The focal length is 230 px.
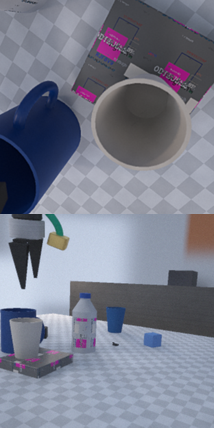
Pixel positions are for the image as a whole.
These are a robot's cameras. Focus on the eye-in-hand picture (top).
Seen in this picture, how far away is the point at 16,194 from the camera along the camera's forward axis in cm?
23.9

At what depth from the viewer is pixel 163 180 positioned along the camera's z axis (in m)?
0.281

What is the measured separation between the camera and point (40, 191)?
0.193 metres

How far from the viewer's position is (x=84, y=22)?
9.67 inches

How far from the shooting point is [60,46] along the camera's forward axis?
259mm

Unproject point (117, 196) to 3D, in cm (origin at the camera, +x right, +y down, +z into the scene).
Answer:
(1.2, 11.5, 30.3)

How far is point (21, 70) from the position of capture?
0.915 ft

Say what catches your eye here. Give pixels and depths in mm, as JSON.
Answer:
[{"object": "mug", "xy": [5, 163], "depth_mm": 266}, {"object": "cup", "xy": [141, 123], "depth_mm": 227}, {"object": "box", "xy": [151, 52], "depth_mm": 220}]

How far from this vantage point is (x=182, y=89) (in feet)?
0.736

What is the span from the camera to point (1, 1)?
19.0 centimetres

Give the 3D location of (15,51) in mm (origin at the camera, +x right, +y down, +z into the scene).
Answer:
(-109, -65, 273)
